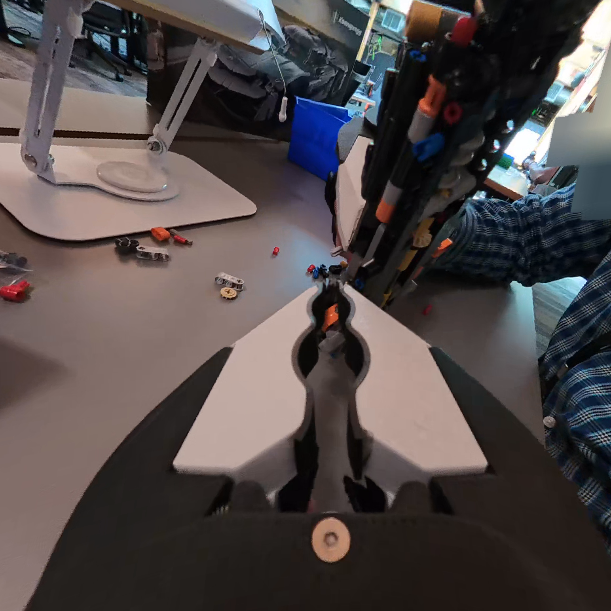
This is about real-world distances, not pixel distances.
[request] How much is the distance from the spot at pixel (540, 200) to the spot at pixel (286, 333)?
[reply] My estimate is 47.9 cm.
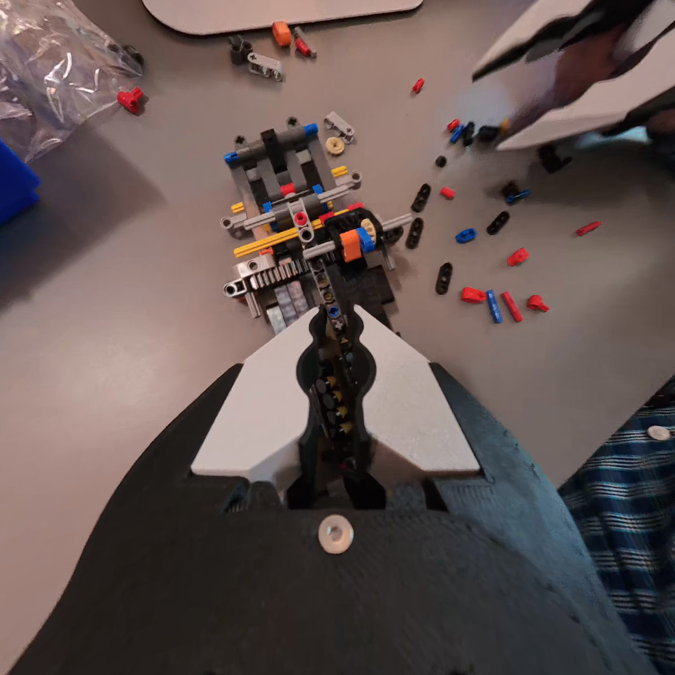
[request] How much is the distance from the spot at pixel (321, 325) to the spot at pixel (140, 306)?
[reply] My estimate is 10.9 cm.
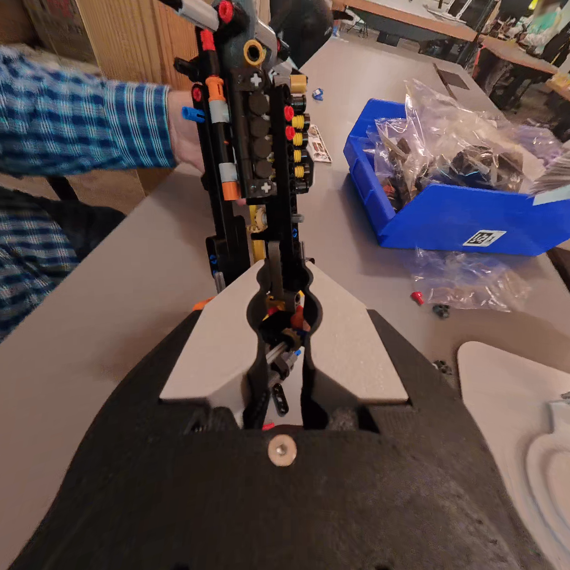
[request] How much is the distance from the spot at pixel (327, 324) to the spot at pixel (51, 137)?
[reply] My estimate is 37.2 cm.
